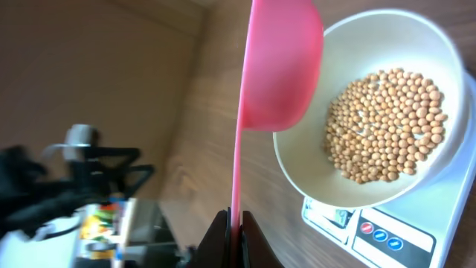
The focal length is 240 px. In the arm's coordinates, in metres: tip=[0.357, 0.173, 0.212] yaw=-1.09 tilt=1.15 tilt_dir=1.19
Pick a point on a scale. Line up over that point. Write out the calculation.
Scale: at (416, 224)
Where the gripper would land: (434, 221)
Error right in the picture ≈ -0.013 m
Error up in the picture ≈ -0.003 m
Picture right, in the arm's axes = (cos(yaw), sin(yaw)) = (cos(-1.09), sin(-1.09)) = (0.462, -0.887)
Picture up, in the arm's axes = (-sin(yaw), cos(yaw)) = (0.887, 0.462)
Move = error right · picture right + error up · picture up = -0.013 · (0.462, -0.887) + (-0.003) · (0.887, 0.462) = (-0.009, 0.010) m
Goal = tip + move = (0.357, 0.173) + (-0.009, 0.010) = (0.348, 0.183) m
Distance to move = √((-0.009)² + 0.010²) = 0.013 m
Already lined up (within 0.02 m)? 0.013 < 0.02, so yes
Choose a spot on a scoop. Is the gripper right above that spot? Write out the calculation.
Scoop: at (279, 68)
Where the gripper would land: (434, 221)
Error right in the picture ≈ 0.019 m, ignoring height (the point only appears left of the landing spot because of the viewpoint)
Error up in the picture ≈ 0.066 m
Picture right, in the arm's axes = (cos(yaw), sin(yaw)) = (cos(-1.09), sin(-1.09)) = (0.462, -0.887)
Picture up, in the arm's axes = (-sin(yaw), cos(yaw)) = (0.887, 0.462)
Move = error right · picture right + error up · picture up = 0.019 · (0.462, -0.887) + 0.066 · (0.887, 0.462) = (0.067, 0.014) m
Goal = tip + move = (0.357, 0.173) + (0.067, 0.014) = (0.424, 0.187) m
Distance to move = √(0.067² + 0.014²) = 0.068 m
Lined up (within 0.02 m)? 0.068 ≥ 0.02, so no
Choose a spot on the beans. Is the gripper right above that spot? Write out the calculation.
Beans: at (383, 126)
Where the gripper would land: (434, 221)
Error right in the picture ≈ -0.013 m
Error up in the picture ≈ 0.083 m
Picture right, in the arm's axes = (cos(yaw), sin(yaw)) = (cos(-1.09), sin(-1.09)) = (0.462, -0.887)
Picture up, in the arm's axes = (-sin(yaw), cos(yaw)) = (0.887, 0.462)
Move = error right · picture right + error up · picture up = -0.013 · (0.462, -0.887) + 0.083 · (0.887, 0.462) = (0.068, 0.050) m
Goal = tip + move = (0.357, 0.173) + (0.068, 0.050) = (0.425, 0.223) m
Distance to move = √(0.068² + 0.050²) = 0.084 m
Lined up (within 0.02 m)? 0.084 ≥ 0.02, so no
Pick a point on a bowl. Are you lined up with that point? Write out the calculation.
Bowl: at (446, 45)
Where the gripper would land: (434, 221)
Error right in the picture ≈ 0.057 m
Error up in the picture ≈ 0.102 m
Picture right, in the arm's axes = (cos(yaw), sin(yaw)) = (cos(-1.09), sin(-1.09)) = (0.462, -0.887)
Picture up, in the arm's axes = (-sin(yaw), cos(yaw)) = (0.887, 0.462)
Move = error right · picture right + error up · picture up = 0.057 · (0.462, -0.887) + 0.102 · (0.887, 0.462) = (0.117, -0.003) m
Goal = tip + move = (0.357, 0.173) + (0.117, -0.003) = (0.474, 0.170) m
Distance to move = √(0.117² + (-0.003)²) = 0.117 m
Lined up (within 0.02 m)? 0.117 ≥ 0.02, so no
